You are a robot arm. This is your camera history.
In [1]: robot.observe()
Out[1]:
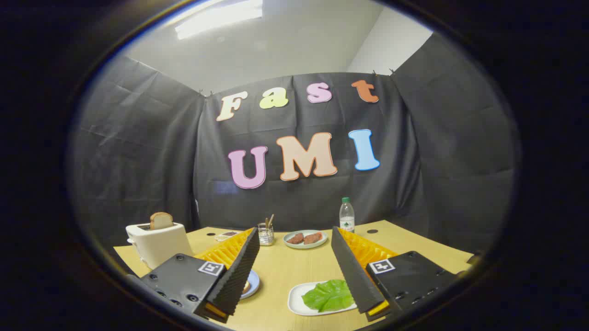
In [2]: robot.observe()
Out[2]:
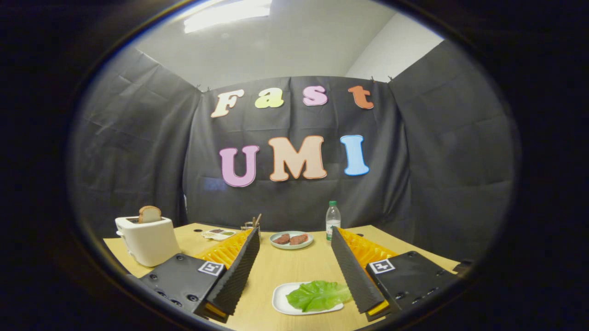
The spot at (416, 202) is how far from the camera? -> 0.810 m.
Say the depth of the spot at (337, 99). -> 1.043 m.
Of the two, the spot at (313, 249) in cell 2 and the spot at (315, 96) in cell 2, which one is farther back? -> The spot at (315, 96) in cell 2.
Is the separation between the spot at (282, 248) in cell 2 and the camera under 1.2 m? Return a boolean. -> True
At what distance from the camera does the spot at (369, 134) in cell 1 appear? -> 0.934 m.
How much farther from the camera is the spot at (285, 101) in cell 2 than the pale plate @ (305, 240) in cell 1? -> 0.427 m.
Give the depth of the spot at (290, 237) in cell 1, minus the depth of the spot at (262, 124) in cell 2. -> -0.341 m.
